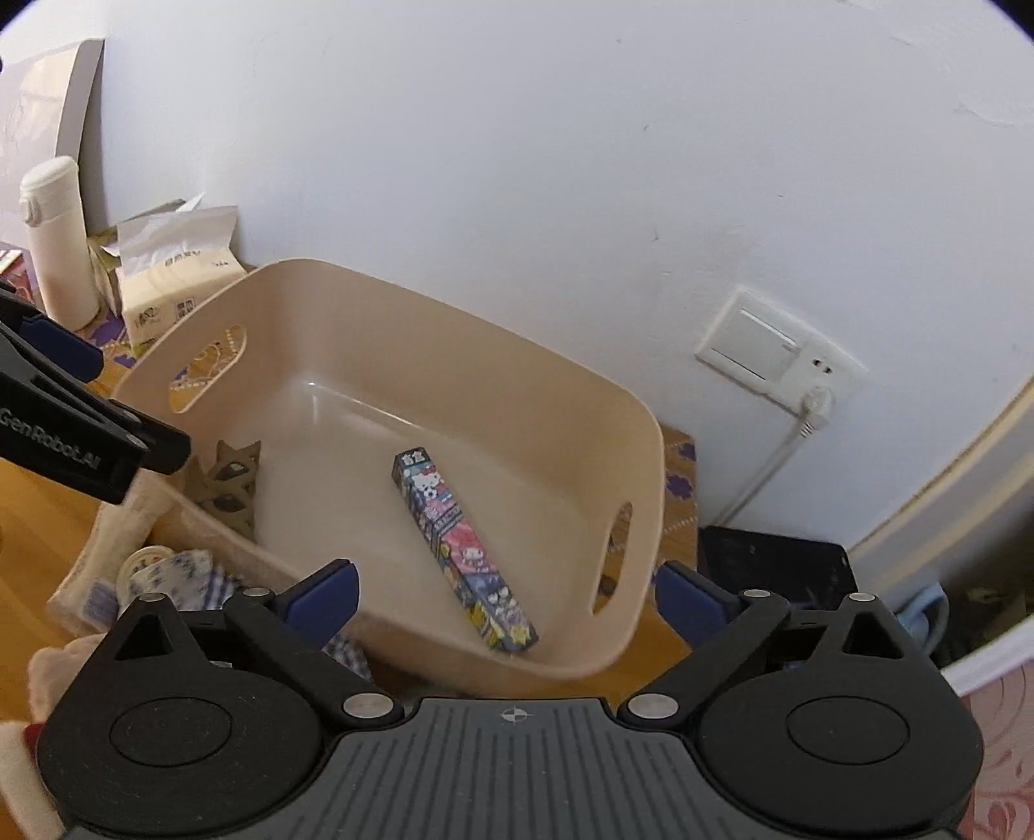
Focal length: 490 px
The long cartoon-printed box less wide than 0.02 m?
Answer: No.
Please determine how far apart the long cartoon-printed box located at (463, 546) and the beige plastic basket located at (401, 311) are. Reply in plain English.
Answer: Around 0.166 m.
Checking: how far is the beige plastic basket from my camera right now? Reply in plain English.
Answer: Somewhere near 0.320 m.
